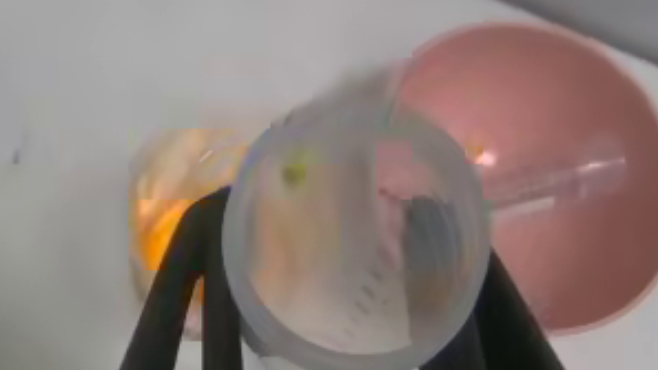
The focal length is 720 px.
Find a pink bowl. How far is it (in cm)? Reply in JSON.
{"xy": [519, 87], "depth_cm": 36.7}
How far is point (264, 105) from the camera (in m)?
0.391
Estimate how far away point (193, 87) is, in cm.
38.8
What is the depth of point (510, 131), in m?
0.382
